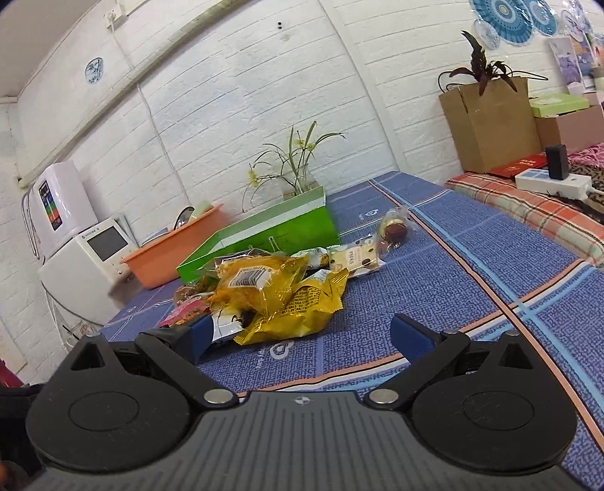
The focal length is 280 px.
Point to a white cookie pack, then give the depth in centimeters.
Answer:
(353, 259), 32.6 centimeters

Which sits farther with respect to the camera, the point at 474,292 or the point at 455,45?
the point at 455,45

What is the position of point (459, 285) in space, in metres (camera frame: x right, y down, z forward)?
(0.138, 0.036, 0.222)

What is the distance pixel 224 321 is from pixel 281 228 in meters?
0.184

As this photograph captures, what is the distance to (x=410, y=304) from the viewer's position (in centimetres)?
23.2

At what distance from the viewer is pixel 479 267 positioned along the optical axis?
227 millimetres

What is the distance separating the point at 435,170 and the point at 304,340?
0.761 m

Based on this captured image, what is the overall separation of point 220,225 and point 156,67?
0.614 metres

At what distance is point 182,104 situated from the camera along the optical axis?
77.7 centimetres

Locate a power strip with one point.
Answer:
(551, 181)

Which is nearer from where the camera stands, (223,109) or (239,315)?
(239,315)

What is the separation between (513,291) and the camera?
0.178 m

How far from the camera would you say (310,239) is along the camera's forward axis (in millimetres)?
429

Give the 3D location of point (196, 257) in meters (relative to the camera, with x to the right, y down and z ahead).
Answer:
(-0.211, 0.024, 0.529)

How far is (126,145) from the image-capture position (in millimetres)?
826

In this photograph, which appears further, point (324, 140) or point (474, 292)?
point (324, 140)

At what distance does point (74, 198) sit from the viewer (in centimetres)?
74.8

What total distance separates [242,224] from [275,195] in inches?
10.05

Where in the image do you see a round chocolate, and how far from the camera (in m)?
(395, 229), 0.340 m

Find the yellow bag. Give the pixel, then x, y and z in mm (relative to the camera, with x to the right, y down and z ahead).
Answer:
(302, 306), at (-1, 55, 246)

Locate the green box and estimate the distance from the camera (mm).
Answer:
(264, 234), 429 mm

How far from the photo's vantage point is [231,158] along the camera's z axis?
83.4 cm
